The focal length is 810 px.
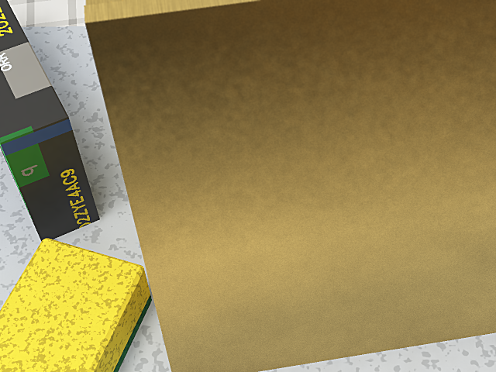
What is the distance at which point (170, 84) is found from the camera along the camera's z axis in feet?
0.820

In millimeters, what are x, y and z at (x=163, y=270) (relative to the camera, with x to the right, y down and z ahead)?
(-35, 35, 332)

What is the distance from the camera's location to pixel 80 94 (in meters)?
0.551

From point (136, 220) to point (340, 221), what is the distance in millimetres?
82

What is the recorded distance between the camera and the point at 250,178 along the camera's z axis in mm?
293

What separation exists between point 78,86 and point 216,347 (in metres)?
0.241

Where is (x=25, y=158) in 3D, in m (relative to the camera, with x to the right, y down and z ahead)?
(-0.115, -0.014, 0.420)

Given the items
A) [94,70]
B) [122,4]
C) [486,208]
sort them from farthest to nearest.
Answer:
[94,70] → [486,208] → [122,4]

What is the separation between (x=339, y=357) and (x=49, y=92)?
20.6 centimetres

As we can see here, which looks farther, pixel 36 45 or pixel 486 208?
pixel 36 45

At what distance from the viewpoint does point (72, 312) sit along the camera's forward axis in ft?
1.338

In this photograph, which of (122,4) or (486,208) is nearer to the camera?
(122,4)

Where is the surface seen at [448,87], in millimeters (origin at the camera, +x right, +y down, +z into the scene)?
(67, -33, 271)

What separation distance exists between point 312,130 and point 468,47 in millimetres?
58

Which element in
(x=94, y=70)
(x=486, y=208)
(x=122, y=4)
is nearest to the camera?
(x=122, y=4)

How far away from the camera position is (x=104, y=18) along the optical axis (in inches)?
8.92

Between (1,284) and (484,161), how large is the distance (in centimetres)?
28.5

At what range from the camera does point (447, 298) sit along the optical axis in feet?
1.287

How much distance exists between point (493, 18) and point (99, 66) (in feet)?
0.398

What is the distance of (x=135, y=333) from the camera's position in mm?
436

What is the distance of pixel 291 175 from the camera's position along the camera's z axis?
296 millimetres

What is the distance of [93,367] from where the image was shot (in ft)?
1.280

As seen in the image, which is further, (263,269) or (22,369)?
(22,369)
